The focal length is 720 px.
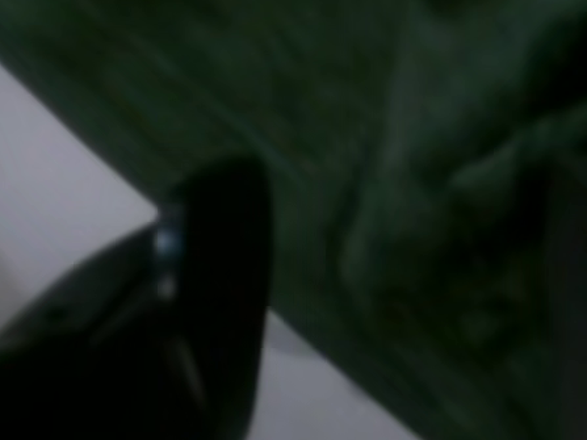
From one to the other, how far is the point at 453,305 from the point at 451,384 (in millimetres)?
29

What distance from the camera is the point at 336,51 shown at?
15.2 centimetres

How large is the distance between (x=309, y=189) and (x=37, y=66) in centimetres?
8.3

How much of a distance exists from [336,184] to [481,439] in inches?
3.36

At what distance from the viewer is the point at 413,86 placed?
0.14 metres

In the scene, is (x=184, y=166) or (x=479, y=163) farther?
(x=184, y=166)

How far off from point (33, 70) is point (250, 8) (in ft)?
0.25

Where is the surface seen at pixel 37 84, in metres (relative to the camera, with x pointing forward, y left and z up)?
(0.210, 0.067, 0.036)

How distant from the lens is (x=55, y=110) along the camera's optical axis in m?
0.21

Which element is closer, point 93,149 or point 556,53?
point 556,53

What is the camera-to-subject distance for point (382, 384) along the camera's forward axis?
203mm

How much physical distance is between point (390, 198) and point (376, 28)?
1.46 inches

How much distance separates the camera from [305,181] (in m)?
0.17

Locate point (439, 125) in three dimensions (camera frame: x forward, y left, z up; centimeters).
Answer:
(14.3, -3.0, 1.9)

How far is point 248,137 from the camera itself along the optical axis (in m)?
0.18

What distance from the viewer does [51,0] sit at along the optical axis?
188mm

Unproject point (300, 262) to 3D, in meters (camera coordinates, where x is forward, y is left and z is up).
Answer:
(0.192, -0.003, -0.011)

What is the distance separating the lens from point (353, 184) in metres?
0.17

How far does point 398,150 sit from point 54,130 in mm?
111

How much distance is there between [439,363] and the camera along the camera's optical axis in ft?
0.61
